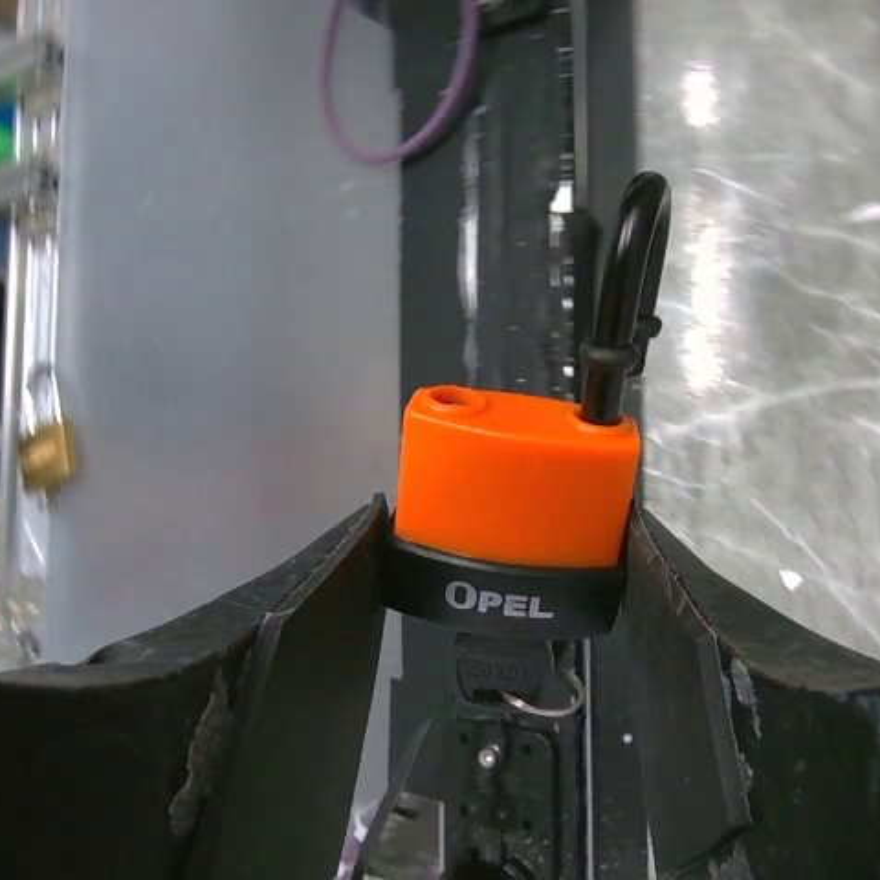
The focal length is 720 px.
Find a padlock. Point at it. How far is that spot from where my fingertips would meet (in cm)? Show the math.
Where the fingertips would meet: at (502, 525), depth ≈ 14.9 cm
Padlock: at (48, 457), depth ≈ 59.9 cm
Ahead = object depth - fingertip depth = 59.9 - 14.9 = 45.0 cm
Right of the fingertips ≈ -39.8 cm
Down from the fingertips ≈ -0.1 cm
Total distance = √(ahead² + right² + down²) = √(45.0² + (-39.8)² + (-0.1)²) = 60.1 cm
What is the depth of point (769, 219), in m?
0.36
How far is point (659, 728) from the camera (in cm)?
10.7
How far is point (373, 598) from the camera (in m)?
0.13
